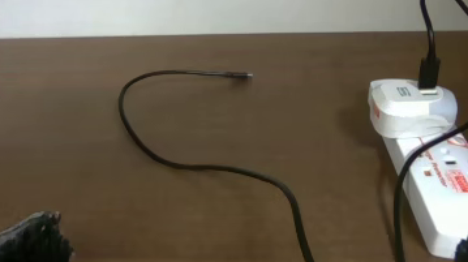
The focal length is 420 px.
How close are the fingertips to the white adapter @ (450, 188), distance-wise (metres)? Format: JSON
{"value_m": 0.258}
